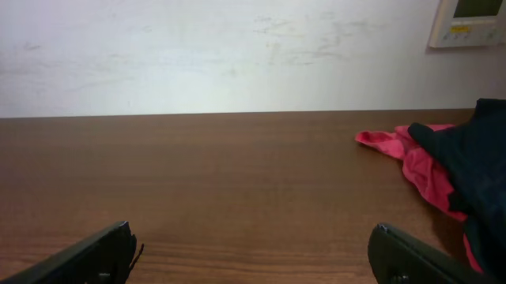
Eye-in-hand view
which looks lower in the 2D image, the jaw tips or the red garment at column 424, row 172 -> the jaw tips
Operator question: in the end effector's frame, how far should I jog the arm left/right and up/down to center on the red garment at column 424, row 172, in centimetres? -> right 24.2 cm / down 11.7 cm
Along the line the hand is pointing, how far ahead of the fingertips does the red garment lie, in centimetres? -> 23.7 cm
